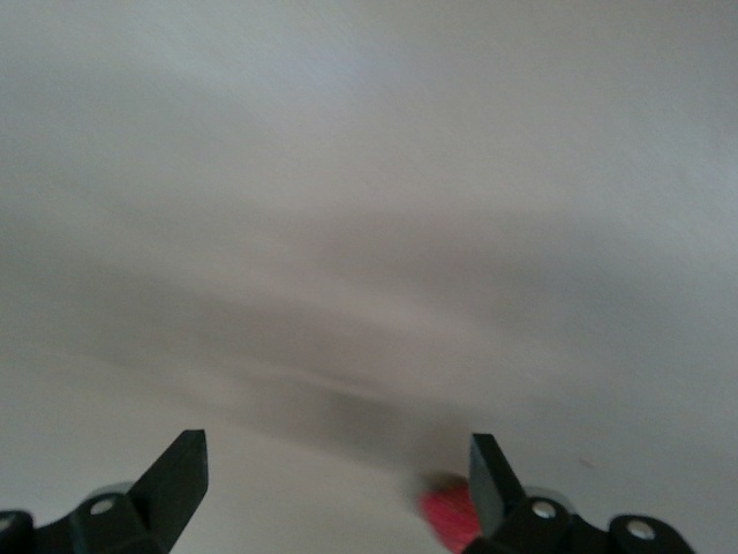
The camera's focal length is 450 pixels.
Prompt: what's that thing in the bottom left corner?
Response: a gripper finger

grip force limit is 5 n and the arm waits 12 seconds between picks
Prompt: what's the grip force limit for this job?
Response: 5 n

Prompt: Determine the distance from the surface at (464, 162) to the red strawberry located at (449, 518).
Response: About 159 millimetres

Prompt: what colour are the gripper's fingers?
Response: the gripper's fingers are black.

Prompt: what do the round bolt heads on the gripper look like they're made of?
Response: metal, by the look of it

